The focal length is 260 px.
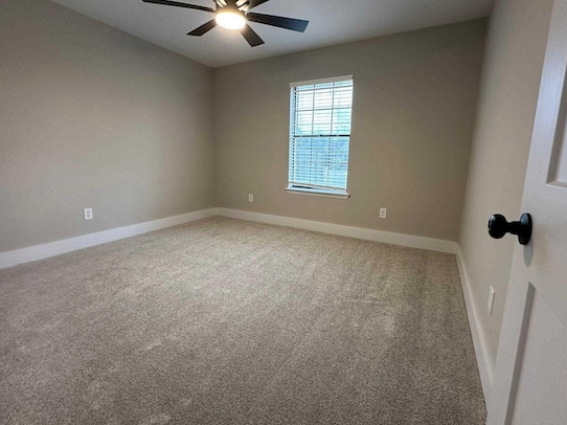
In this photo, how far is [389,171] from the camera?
3.17 metres

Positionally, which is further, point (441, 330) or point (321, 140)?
point (321, 140)

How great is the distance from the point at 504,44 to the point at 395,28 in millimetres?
1510

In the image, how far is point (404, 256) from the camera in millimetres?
2860

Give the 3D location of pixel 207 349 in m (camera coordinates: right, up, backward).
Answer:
(-0.42, -0.75, -1.51)

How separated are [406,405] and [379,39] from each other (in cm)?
342

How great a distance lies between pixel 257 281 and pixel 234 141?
2690 millimetres

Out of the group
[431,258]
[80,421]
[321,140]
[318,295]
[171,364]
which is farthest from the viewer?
[321,140]

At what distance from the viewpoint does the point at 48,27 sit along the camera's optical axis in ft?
8.15

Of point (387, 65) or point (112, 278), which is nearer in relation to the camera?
point (112, 278)

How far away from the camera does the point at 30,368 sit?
1.37 meters

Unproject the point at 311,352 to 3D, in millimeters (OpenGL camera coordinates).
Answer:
(157, -768, -1495)

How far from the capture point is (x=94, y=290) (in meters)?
2.10

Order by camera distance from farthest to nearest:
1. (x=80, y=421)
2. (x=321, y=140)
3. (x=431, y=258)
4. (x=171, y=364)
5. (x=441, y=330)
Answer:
(x=321, y=140)
(x=431, y=258)
(x=441, y=330)
(x=171, y=364)
(x=80, y=421)

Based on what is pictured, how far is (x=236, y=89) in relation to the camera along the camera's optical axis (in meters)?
4.07

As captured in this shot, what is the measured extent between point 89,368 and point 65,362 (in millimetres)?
154

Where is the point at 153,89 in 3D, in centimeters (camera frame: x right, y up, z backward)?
(-171, 162, -344)

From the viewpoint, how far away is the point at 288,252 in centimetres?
295

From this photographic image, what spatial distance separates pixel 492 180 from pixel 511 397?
55.9 inches

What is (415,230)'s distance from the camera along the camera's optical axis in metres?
3.14

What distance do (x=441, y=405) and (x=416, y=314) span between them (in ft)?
2.31

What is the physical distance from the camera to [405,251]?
3019 mm

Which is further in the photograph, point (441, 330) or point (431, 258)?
point (431, 258)
